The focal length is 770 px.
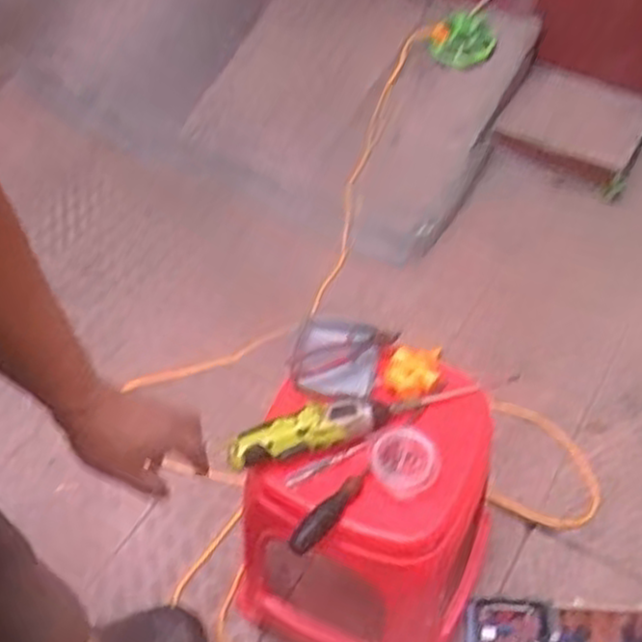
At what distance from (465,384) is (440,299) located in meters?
0.75

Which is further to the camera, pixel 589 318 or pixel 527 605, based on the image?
pixel 589 318

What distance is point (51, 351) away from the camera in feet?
1.93

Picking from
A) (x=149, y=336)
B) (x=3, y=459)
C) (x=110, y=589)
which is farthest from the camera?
(x=149, y=336)

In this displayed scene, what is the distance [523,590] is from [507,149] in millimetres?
1204

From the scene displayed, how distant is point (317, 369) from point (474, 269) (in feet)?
2.90

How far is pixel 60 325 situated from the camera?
23.19 inches

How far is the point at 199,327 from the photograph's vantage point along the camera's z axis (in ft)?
6.27

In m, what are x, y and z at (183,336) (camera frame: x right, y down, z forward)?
(-0.338, 0.039, 1.889)

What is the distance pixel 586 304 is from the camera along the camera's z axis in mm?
1787

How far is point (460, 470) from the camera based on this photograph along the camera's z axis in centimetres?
99.6

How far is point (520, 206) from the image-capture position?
1981mm

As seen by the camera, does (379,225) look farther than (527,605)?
Yes

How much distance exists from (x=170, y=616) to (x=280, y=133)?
1289 millimetres

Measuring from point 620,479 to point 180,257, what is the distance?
1.19m

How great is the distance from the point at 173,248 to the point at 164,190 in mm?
199

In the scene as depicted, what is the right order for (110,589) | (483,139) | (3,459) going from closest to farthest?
(110,589) < (3,459) < (483,139)

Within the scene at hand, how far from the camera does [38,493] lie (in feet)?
5.23

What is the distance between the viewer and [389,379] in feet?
3.36

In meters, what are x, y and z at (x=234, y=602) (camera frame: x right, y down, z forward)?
(-0.156, 0.510, 1.391)

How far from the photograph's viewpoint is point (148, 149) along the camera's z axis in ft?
7.34

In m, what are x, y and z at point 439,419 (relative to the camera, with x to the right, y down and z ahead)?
(0.160, 0.134, 1.044)

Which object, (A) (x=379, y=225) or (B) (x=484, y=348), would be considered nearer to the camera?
(B) (x=484, y=348)
